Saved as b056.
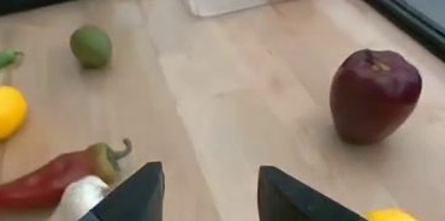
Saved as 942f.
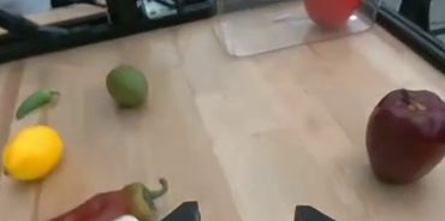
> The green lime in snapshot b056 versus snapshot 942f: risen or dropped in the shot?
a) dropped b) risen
b)
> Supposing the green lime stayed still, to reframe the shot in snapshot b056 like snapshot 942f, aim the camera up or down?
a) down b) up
b)
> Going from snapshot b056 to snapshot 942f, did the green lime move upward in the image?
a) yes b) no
b)
